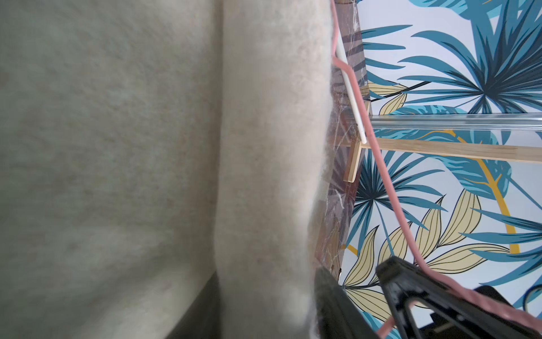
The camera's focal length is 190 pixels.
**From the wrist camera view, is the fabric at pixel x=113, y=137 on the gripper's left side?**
Yes

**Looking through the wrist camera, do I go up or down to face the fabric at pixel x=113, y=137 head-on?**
Up

